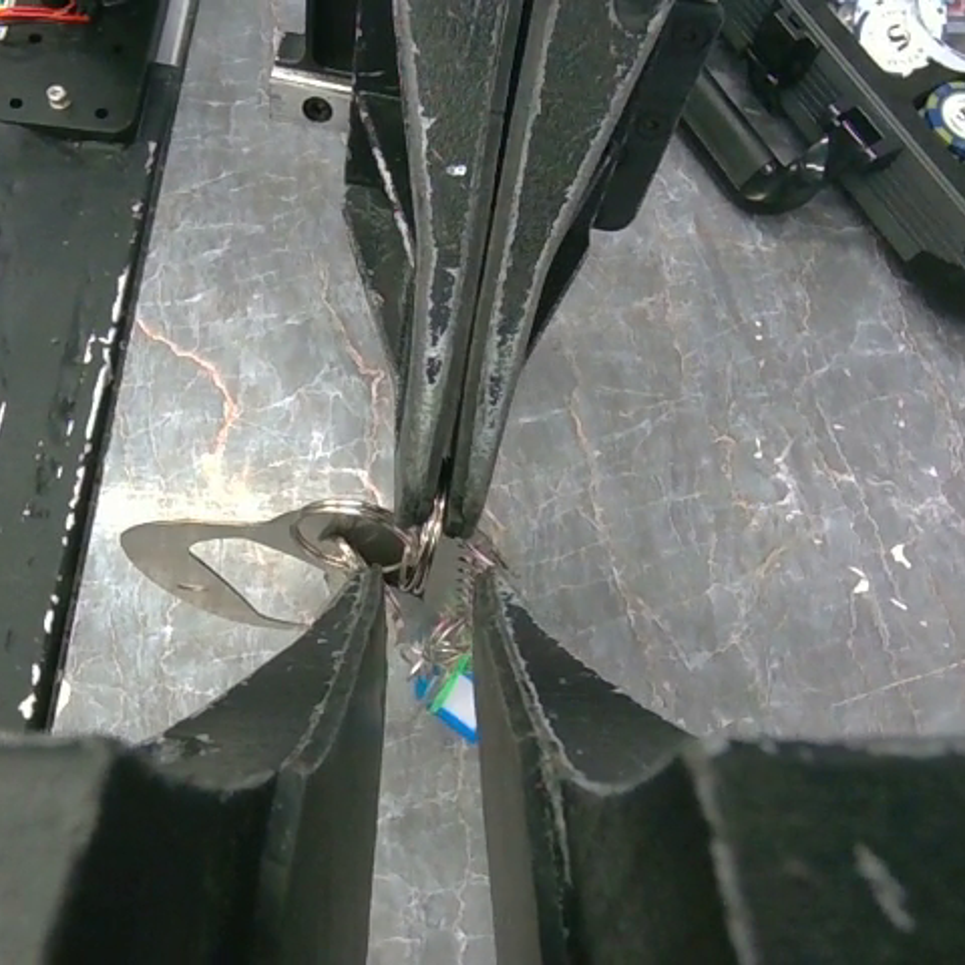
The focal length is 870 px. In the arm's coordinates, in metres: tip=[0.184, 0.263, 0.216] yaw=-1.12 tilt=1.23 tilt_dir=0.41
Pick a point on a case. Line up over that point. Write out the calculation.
Case: at (795, 79)
Spot straight below the gripper: (375, 703)
Error right in the image ≈ 0.196 m
Error up in the image ≈ 0.292 m
Image right, in the arm's axes = (cos(yaw), sin(yaw)) = (cos(-1.12), sin(-1.12)) = (0.436, -0.900)
Image up, in the arm's axes = (-sin(yaw), cos(yaw)) = (0.900, 0.436)
Move = error right * image right + error up * image up = 0.196 * (0.436, -0.900) + 0.292 * (0.900, 0.436) = (0.348, -0.049) m
New position = tip + move = (0.184, 0.263) + (0.348, -0.049) = (0.532, 0.214) m
Distance to move = sqrt(0.348^2 + (-0.049)^2) = 0.351 m
Lined up to begin with (within 0.02 m)? 0.351 >= 0.02, so no
